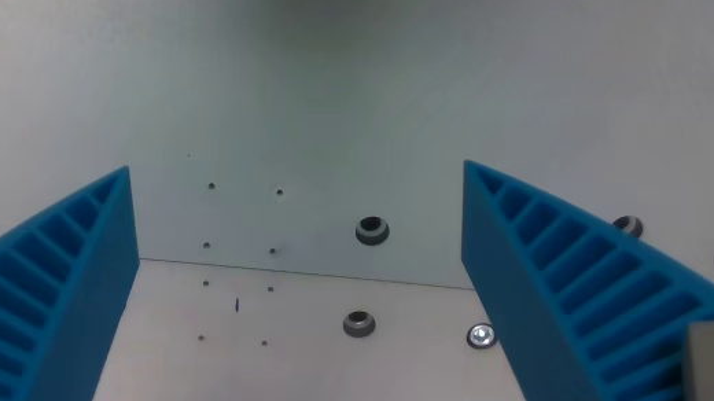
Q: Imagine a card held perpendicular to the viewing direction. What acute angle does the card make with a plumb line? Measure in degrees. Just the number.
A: 60
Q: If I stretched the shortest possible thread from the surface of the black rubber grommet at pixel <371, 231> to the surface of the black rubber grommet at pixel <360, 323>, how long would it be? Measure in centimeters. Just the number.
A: 5
